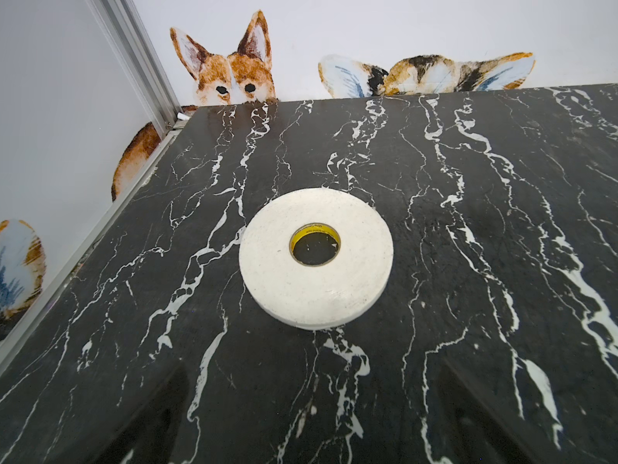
(1) Pixel x=230, y=224 and pixel x=527, y=417: which one is nearer to the camera?
[a] pixel x=527, y=417
[b] pixel x=230, y=224
Solution: [a] pixel x=527, y=417
(2) How much is the distance from pixel x=523, y=251 to pixel x=435, y=389?
[a] 5 inches
[b] 1 inch
[c] 2 inches
Solution: [a] 5 inches
(3) How far apart, point to point, are pixel x=226, y=292 and pixel x=20, y=279?
[a] 4 inches
[b] 9 inches
[c] 19 inches
[d] 40 inches
Solution: [b] 9 inches
